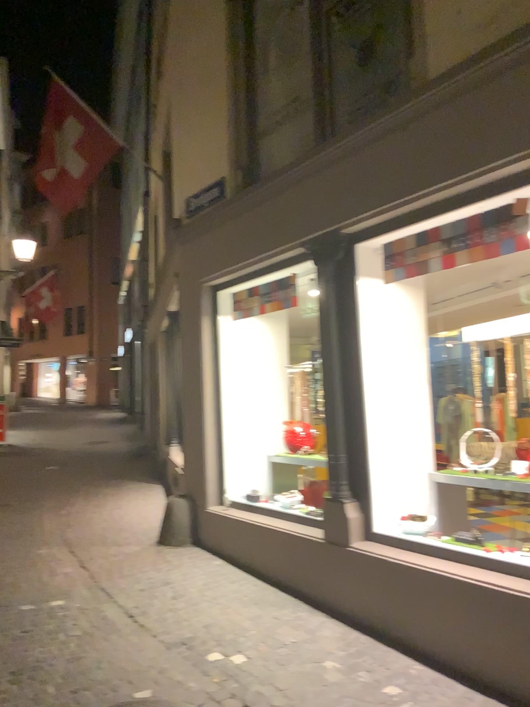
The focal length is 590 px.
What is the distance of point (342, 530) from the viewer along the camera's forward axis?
4242 mm

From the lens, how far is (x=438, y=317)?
470cm

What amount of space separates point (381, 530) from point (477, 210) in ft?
7.74

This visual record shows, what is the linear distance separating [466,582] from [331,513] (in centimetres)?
120

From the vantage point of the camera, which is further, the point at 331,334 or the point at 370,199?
the point at 331,334

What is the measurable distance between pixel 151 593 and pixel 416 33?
445cm

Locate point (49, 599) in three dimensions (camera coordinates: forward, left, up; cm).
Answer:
(437, 159, -188)

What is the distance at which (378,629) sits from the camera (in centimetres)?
390

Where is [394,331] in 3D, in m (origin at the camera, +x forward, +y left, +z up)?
(4.53, -1.01, 0.11)

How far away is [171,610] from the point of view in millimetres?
4223

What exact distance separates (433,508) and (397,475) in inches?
13.5

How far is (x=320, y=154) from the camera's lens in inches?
176

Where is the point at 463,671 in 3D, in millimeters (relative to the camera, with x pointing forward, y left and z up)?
(3338, -1135, -1846)

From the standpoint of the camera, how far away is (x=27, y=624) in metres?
3.94

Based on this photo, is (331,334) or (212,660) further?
(331,334)

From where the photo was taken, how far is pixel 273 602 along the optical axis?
4367mm

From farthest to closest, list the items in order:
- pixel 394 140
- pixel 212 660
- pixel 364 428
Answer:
1. pixel 364 428
2. pixel 394 140
3. pixel 212 660

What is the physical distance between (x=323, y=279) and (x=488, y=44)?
1.94 metres

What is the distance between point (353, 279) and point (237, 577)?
2652mm

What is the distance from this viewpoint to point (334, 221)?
441 cm

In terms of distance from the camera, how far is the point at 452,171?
138 inches

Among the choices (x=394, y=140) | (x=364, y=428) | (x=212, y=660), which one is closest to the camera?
(x=212, y=660)
